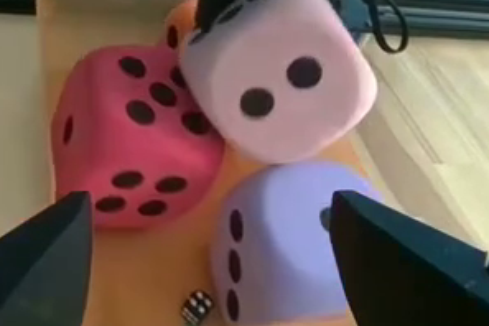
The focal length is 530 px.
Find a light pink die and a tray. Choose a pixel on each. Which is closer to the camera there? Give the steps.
Light pink die: at (277, 69), depth: about 24.7 cm
Tray: at (142, 292), depth: about 30.2 cm
Comparison: 24.7 < 30.2
Closer: light pink die
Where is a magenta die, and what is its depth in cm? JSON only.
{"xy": [130, 140], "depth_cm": 26.2}
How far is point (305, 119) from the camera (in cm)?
25.1
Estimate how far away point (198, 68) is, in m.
0.26
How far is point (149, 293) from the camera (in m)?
0.30
